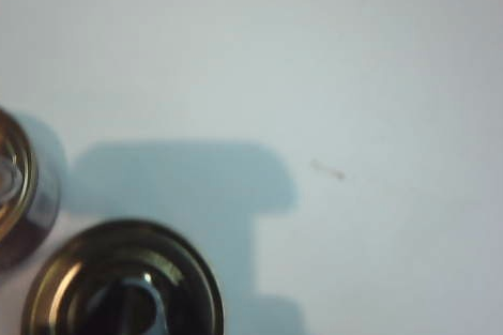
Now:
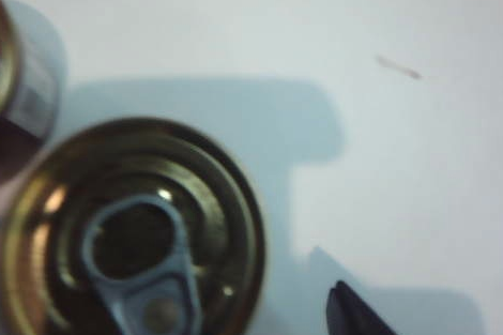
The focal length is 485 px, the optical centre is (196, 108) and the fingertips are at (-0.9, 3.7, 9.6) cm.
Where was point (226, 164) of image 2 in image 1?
[194, 254]
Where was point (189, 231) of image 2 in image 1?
[167, 306]
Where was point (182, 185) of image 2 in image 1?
[162, 271]
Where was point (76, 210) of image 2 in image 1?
[80, 291]
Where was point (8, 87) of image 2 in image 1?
[27, 195]
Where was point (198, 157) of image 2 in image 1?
[174, 249]
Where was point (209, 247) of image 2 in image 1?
[181, 317]
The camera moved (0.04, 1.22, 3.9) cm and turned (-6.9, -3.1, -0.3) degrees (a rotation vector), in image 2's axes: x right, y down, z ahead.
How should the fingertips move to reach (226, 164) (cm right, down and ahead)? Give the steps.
In image 1: (194, 254)
Lens distortion: small
Corrected for the turn = (194, 254) rotated by (6.9, 3.1, 0.3) degrees = (219, 192)
Parallax in y = 192 - 164 = 28 px
Pixels from centre = 192 - 108 = 84 px
Depth = (focal length × move down - pixels from centre × move ahead) / parallax = (485 × 1.22 - 84 × 3.9) / 28 = (591.7 - 327.6) / 28 = 264.1 / 28 = 9.4 cm
Right of the camera = (x - centre x) × depth / focal length = (226 - 196) × 9.4 / 485 = 0.6 cm
Down from the camera = (y - centre y) × depth / focal length = (164 - 108) × 9.4 / 485 = 1.1 cm
From the fingertips = (right, down, depth) - fingertips = (0.6, 1.1, 9.4) - (-0.9, 3.7, 9.6) = (1.5, -2.6, -0.2) cm
Is that point where the fingertips would close? no
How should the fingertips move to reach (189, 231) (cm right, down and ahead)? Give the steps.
In image 1: (167, 306)
Lens distortion: small
Corrected for the turn = (167, 306) rotated by (6.9, 3.1, 0.3) degrees = (193, 240)
Parallax in y = 240 - 231 = 9 px, too small to triangulate
Depth by eye ≈ 9.7 cm
Right of the camera = (x - centre x) × depth / focal length = (189 - 196) × 9.7 / 485 = -0.1 cm
Down from the camera = (y - centre y) × depth / focal length = (231 - 108) × 9.7 / 485 = 2.5 cm
From the fingertips = (right, down, depth) - fingertips = (-0.1, 2.5, 9.7) - (-0.9, 3.7, 9.6) = (0.8, -1.2, 0.1) cm
Is that point where the fingertips would close? maybe
